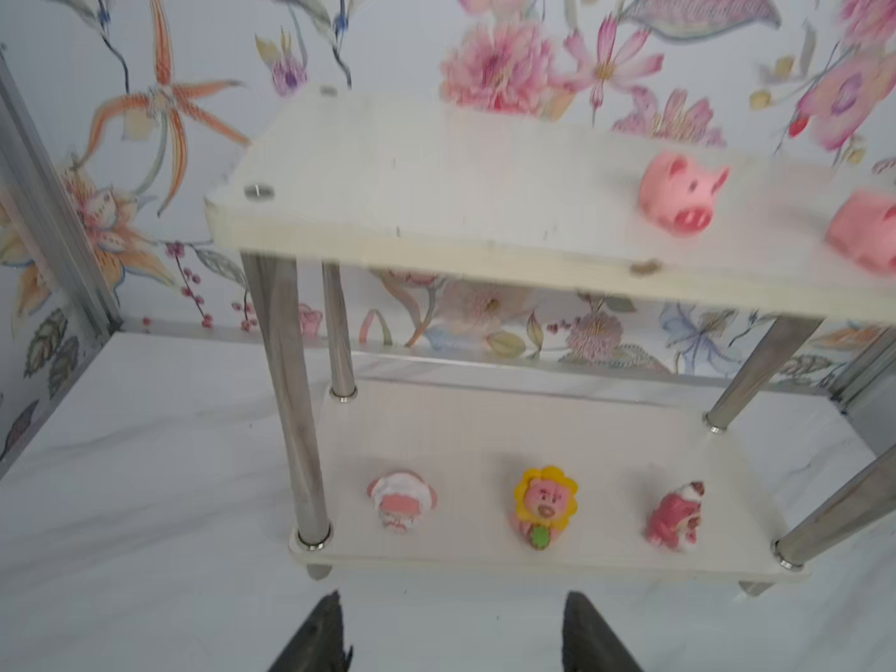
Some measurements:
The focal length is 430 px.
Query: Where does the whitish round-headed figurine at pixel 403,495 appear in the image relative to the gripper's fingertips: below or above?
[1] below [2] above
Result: [2] above
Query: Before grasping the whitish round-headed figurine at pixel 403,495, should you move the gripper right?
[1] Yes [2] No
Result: [2] No
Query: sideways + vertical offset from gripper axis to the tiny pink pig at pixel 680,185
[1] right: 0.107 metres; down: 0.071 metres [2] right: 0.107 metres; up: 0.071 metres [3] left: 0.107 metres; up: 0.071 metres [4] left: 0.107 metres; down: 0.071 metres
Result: [2] right: 0.107 metres; up: 0.071 metres
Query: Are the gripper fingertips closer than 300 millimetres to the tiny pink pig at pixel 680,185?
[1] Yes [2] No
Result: [1] Yes
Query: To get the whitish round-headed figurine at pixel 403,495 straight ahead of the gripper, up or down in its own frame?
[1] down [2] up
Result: [1] down
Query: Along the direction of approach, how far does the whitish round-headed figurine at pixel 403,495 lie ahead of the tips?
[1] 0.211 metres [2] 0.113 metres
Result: [1] 0.211 metres
